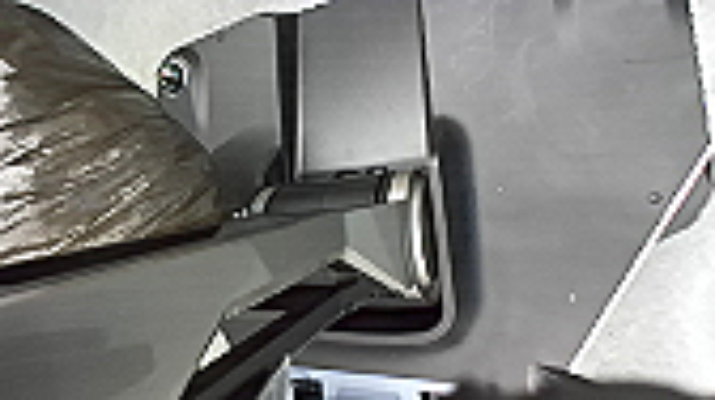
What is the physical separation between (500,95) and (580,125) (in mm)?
77

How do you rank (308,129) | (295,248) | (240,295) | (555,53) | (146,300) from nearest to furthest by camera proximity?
(146,300) < (240,295) < (295,248) < (555,53) < (308,129)

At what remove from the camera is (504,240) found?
354 millimetres

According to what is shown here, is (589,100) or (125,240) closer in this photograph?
(125,240)

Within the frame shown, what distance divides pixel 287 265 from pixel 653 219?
1.003ft

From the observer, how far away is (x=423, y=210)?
35.0 centimetres

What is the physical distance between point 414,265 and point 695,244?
468mm

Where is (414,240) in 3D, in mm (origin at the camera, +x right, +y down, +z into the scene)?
(52, 36, 342)

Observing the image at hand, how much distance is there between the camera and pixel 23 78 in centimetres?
20.4

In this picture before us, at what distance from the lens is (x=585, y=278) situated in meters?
0.33

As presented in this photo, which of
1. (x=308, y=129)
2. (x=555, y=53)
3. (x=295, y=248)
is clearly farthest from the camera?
(x=308, y=129)

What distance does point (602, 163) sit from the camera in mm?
339

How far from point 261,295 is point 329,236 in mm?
69

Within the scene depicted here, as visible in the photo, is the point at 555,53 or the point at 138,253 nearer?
the point at 138,253

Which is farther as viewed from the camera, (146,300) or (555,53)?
(555,53)

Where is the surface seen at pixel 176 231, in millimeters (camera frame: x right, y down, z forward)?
(-103, 18, 221)

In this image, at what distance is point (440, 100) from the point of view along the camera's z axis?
39.4 centimetres

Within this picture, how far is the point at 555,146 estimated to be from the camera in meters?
0.35

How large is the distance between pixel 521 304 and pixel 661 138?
184mm

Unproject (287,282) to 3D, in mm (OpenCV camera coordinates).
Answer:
(-39, 47, 217)

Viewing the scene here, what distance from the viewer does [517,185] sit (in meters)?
0.36

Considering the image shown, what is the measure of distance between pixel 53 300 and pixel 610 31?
1.429 ft

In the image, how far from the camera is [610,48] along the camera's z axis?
1.128ft
